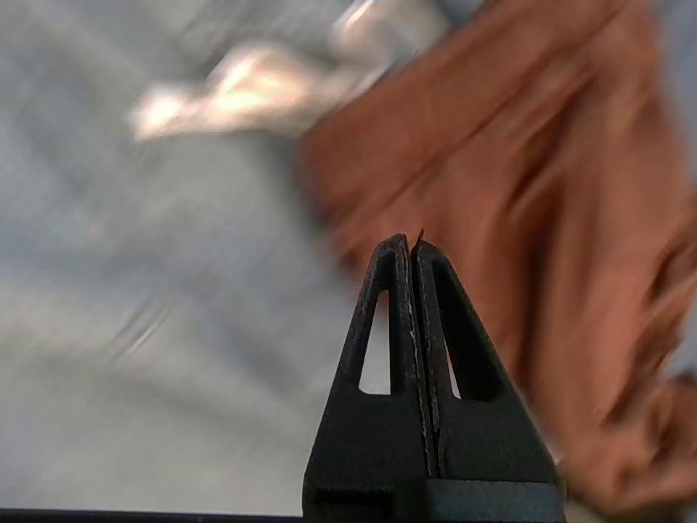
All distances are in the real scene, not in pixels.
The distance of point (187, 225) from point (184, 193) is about 1.3 centimeters.
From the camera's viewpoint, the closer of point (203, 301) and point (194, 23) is point (194, 23).
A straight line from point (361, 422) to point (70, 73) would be 16.4 centimeters long.
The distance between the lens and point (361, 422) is 7.7 centimeters.
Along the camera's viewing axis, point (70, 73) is 16.9 centimeters out.
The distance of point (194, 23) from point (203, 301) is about 11.3 centimeters.
